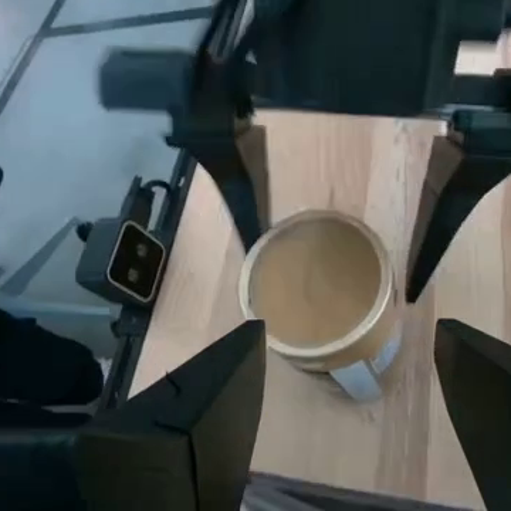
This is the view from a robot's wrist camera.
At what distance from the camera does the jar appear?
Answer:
0.175 m
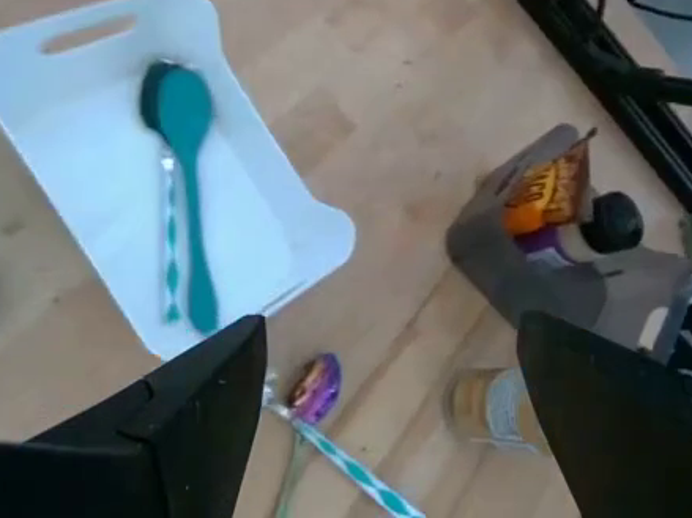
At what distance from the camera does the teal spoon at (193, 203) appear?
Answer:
0.346 m
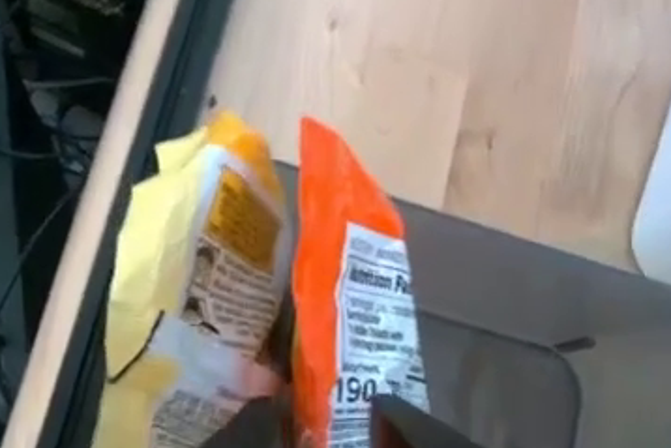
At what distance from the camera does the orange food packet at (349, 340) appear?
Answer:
0.127 m
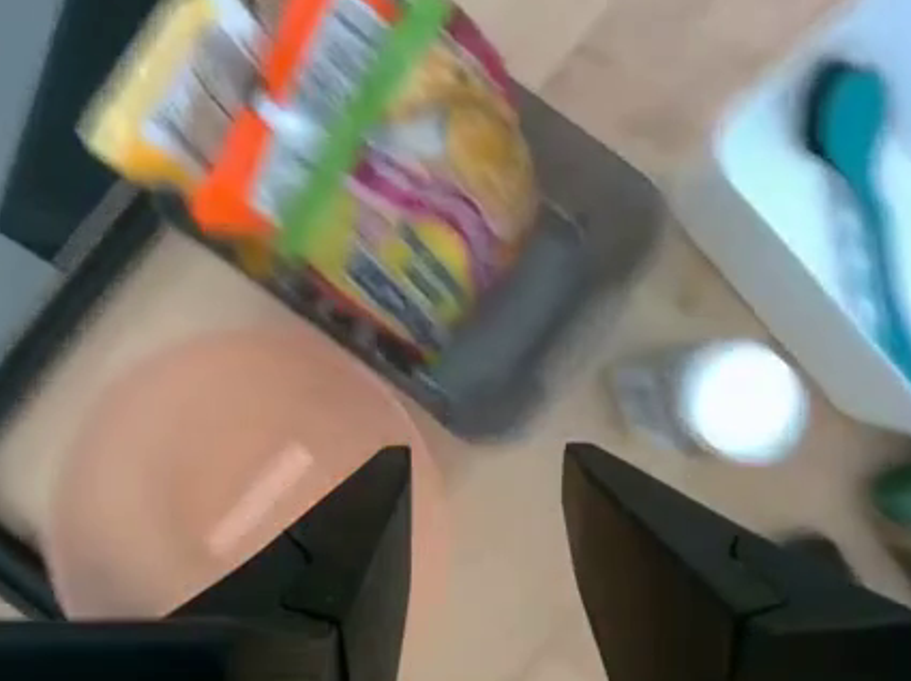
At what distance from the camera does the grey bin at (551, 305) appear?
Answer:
0.345 m
